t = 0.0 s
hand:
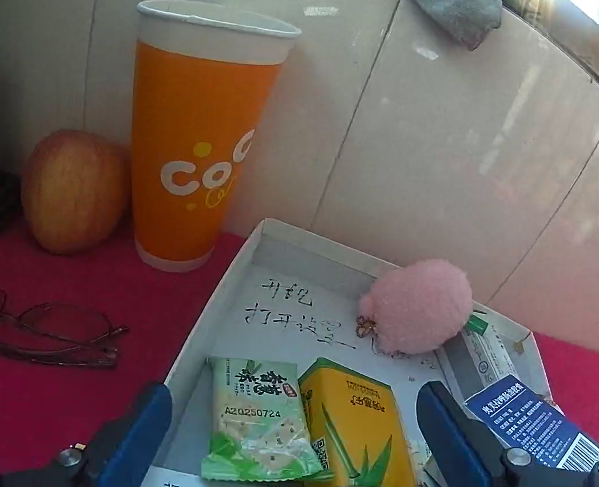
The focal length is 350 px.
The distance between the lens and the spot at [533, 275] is 29 cm.
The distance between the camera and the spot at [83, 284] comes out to 20 cm.
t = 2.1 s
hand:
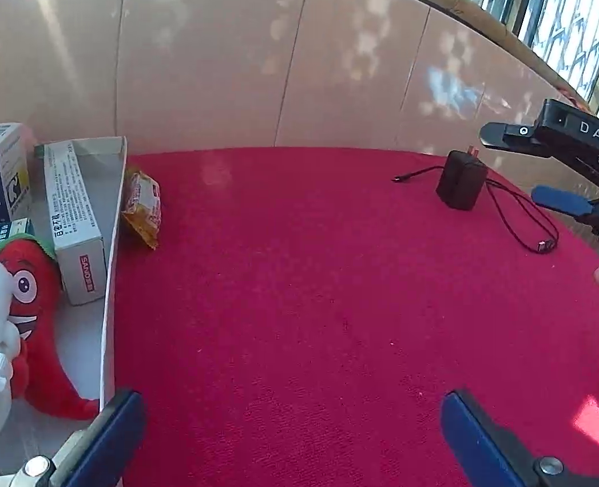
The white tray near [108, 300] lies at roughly 15 cm from the camera.
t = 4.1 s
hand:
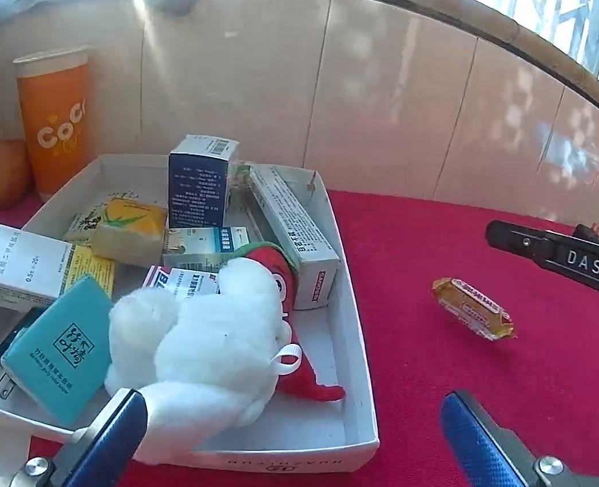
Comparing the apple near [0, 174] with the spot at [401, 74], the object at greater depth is the spot at [401, 74].
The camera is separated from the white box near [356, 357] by 19 cm.
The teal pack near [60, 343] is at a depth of 15 cm.
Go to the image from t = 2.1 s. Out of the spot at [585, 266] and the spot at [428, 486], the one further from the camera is the spot at [585, 266].
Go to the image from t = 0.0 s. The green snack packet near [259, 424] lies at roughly 13 cm from the camera.
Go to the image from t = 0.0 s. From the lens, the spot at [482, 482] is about 6 cm away.
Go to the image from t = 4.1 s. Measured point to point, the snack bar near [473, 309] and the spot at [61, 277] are 29 cm apart.
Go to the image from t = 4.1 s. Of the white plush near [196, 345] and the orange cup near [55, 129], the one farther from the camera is the orange cup.
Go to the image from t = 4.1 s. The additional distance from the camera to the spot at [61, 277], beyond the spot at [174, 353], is 5 cm.
